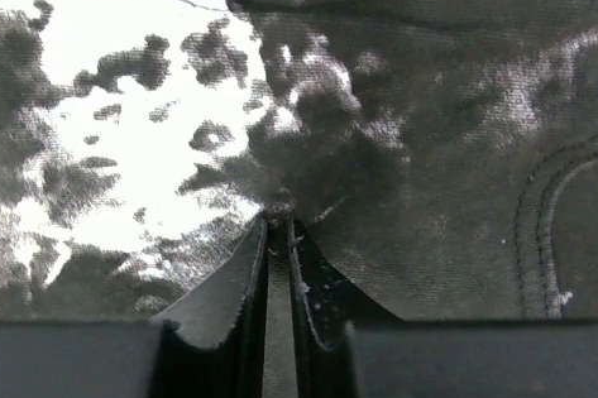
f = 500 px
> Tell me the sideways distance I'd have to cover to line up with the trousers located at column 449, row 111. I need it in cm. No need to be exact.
right 4
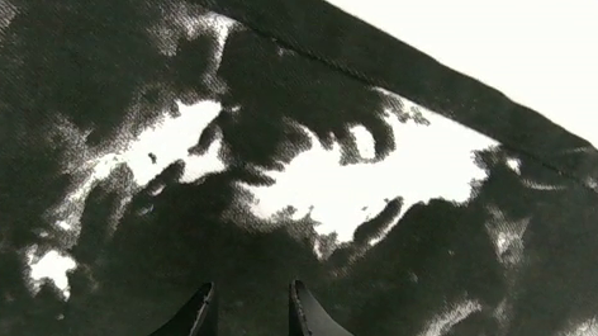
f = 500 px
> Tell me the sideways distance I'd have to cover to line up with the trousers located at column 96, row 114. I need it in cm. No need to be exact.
left 4
